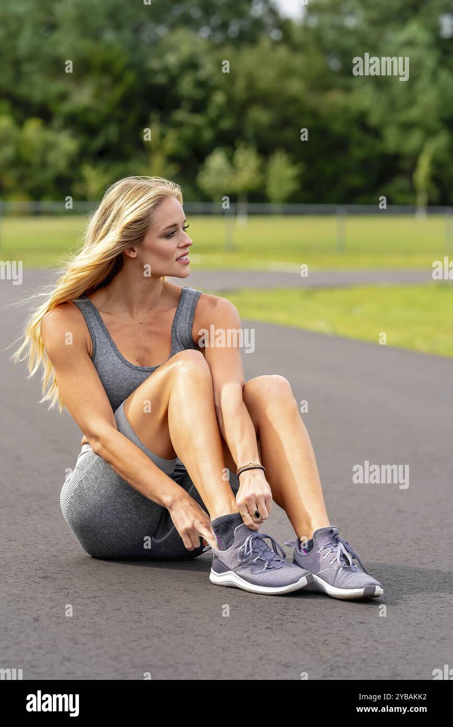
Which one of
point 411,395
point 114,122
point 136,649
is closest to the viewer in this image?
point 136,649

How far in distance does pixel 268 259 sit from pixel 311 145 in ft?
107

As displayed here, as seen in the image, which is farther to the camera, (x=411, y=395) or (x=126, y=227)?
(x=411, y=395)

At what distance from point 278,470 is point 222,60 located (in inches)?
2244

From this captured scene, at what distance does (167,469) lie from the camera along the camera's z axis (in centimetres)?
407

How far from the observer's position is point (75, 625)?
3.51 m

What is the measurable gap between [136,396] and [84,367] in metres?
0.24

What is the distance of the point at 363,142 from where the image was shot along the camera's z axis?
208 ft

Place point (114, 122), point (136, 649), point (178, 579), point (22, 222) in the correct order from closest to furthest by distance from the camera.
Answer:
1. point (136, 649)
2. point (178, 579)
3. point (22, 222)
4. point (114, 122)

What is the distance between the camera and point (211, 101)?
59.0 m

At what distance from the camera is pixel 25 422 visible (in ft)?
25.3

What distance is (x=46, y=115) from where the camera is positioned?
60188mm

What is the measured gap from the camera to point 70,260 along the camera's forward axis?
4477mm

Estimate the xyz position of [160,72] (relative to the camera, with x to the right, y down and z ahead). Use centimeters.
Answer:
(-374, -1646, 5950)

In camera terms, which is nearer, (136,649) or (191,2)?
(136,649)

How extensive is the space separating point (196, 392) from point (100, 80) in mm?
56433

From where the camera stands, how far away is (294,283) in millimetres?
21438

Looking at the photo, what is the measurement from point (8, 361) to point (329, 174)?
52.9 meters

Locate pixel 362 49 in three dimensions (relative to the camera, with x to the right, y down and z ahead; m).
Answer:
(8.85, -20.40, 68.31)

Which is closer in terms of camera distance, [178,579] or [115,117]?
[178,579]

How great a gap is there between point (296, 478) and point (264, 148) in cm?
5787

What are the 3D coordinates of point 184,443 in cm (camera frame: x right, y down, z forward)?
(-15, 29, 386)

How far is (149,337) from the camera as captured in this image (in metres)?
4.28
